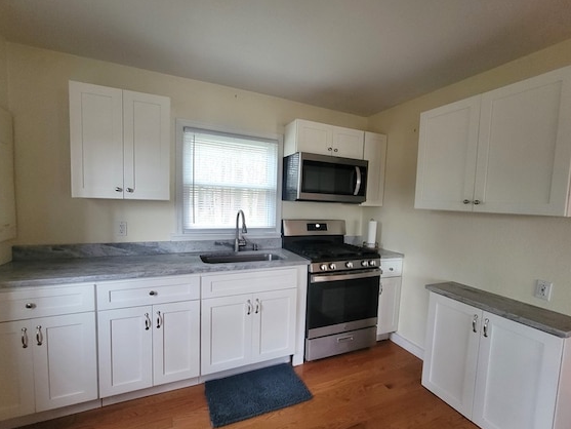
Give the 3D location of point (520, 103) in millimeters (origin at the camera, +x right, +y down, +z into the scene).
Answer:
(1402, -661, 1649)

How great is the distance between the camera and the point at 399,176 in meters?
2.92

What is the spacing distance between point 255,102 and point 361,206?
1698mm

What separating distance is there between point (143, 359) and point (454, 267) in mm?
2547

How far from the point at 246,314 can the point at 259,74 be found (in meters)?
2.00

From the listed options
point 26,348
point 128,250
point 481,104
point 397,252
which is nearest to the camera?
point 26,348

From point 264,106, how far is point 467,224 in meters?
2.14

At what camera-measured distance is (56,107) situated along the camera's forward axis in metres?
2.08

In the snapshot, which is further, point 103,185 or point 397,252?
point 397,252

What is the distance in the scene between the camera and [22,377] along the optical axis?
156cm

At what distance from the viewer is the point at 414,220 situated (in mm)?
2712

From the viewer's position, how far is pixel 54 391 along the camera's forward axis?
5.37 ft

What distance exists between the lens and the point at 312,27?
170 centimetres

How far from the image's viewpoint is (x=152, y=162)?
2078mm

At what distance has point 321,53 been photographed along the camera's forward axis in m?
1.99

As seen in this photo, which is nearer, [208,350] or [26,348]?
[26,348]

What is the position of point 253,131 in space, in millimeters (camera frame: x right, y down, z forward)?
(-317, -818, 2731)

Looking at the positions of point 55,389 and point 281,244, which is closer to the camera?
point 55,389

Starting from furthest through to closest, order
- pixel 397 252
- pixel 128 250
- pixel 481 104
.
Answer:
pixel 397 252, pixel 128 250, pixel 481 104

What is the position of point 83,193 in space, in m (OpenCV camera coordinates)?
(-1.42, -0.14, 1.91)

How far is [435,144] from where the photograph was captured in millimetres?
2161

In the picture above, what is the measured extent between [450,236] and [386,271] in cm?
68

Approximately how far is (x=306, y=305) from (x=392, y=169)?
1750mm
